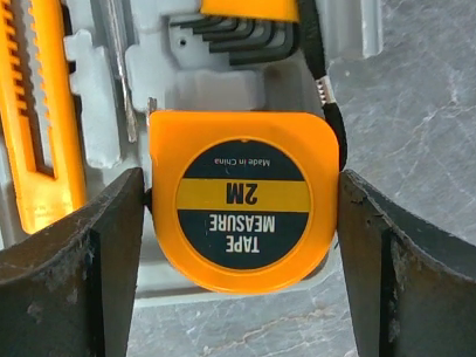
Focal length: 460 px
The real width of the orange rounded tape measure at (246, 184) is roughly 5.4 centimeters.
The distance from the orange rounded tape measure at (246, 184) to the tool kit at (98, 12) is 7.9 centimeters.
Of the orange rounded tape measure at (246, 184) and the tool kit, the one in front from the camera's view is the orange rounded tape measure.
